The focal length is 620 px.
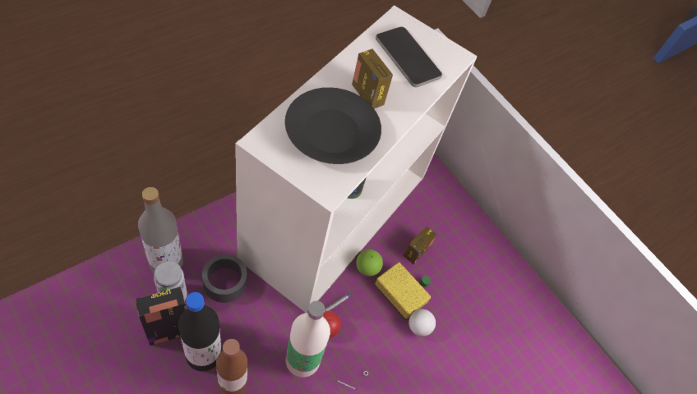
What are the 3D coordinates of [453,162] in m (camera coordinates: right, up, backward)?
(0.287, 0.096, -1.706)

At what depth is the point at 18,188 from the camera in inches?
93.20

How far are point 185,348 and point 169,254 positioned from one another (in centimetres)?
21.8

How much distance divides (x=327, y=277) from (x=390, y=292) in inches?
5.96

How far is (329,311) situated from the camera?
4.556 feet

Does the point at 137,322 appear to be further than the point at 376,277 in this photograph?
No

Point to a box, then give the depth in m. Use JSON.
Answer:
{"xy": [371, 78], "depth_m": 1.123}

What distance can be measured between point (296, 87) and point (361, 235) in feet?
4.74

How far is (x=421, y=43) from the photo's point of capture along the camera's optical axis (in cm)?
128.9

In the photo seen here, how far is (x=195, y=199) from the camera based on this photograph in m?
2.45

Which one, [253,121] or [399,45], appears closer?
[399,45]

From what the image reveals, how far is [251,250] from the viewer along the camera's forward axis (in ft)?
4.53

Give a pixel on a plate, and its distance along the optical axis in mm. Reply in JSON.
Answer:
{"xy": [333, 125], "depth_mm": 1135}

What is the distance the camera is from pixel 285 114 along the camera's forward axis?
3.736 feet

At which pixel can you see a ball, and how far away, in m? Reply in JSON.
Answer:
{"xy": [422, 322], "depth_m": 1.394}

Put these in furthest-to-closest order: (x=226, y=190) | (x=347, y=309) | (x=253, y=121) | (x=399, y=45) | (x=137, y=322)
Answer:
(x=253, y=121)
(x=226, y=190)
(x=347, y=309)
(x=137, y=322)
(x=399, y=45)

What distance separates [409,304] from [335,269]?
0.19 metres

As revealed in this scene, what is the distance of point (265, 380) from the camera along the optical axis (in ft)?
4.38

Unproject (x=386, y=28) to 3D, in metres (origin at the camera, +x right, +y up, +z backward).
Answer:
(0.080, 0.352, -1.299)

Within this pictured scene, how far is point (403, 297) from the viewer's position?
144.2 cm
